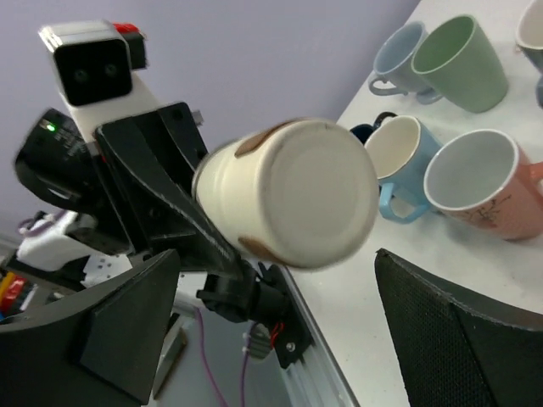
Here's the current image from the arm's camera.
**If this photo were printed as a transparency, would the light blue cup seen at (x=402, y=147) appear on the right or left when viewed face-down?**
left

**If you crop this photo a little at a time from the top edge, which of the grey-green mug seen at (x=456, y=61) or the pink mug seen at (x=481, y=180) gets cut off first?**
the grey-green mug

